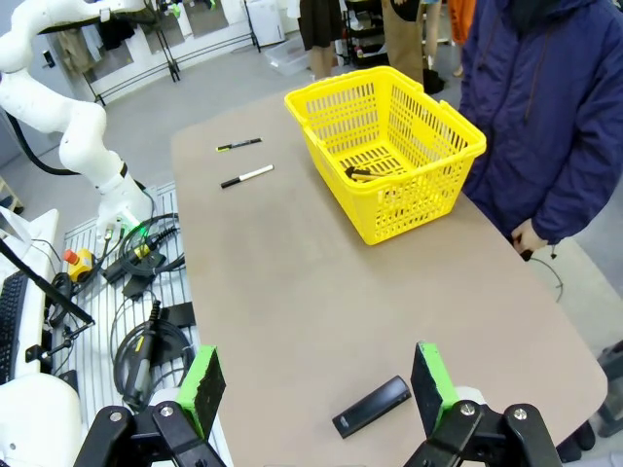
estimated depth of the point at column 75, row 49 - 282cm
estimated depth of the point at column 429, row 88 - 257cm
estimated depth of the point at column 194, row 155 - 95cm
estimated depth of the point at column 597, row 299 - 136cm
estimated depth of the point at column 594, row 288 - 140cm
estimated depth of the point at column 134, row 377 - 66cm
estimated depth of the point at column 227, row 180 - 85cm
